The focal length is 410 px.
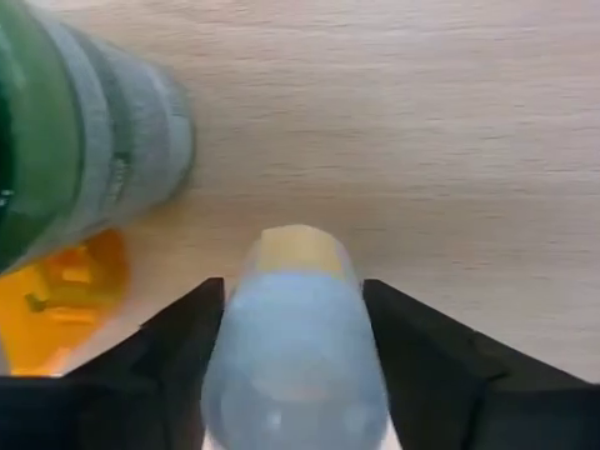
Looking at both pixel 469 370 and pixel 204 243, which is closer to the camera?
pixel 469 370

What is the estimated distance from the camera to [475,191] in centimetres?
12.4

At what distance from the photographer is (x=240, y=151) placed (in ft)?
0.408

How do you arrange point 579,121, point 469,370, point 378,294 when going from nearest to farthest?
point 469,370
point 378,294
point 579,121

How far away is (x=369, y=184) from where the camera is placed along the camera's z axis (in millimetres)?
125

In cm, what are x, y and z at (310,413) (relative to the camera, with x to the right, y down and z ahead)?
(0.2, 3.2, 6.8)

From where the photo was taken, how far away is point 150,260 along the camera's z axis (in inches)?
5.22

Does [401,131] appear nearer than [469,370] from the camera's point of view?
No

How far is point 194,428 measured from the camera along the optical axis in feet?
0.241

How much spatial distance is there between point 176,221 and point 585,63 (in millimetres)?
125

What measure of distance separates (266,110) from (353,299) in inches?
2.50

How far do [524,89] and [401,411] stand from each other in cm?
9.2

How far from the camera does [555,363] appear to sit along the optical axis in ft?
0.444

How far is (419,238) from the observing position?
5.03 inches

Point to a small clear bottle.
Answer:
(293, 338)

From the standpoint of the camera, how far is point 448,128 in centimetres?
12.0

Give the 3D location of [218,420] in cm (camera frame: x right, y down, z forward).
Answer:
(-1.5, 3.5, 7.1)

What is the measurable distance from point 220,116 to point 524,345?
12.0 centimetres
